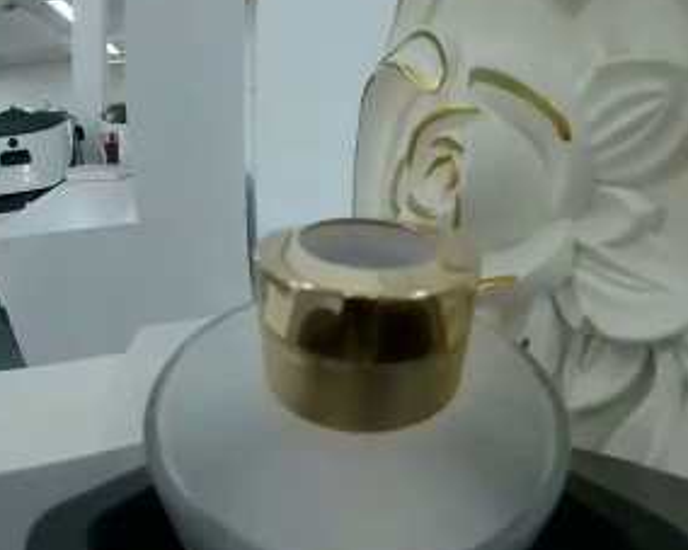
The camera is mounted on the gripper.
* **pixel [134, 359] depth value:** 31.4 cm
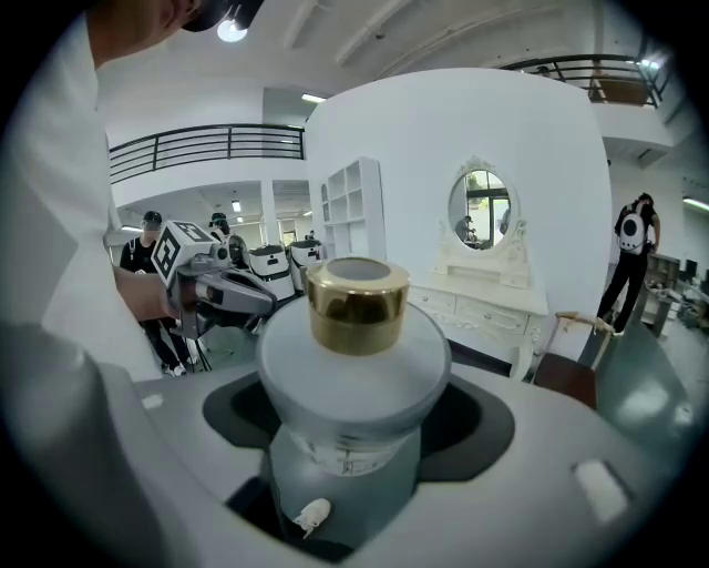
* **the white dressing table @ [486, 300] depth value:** 67.8 cm
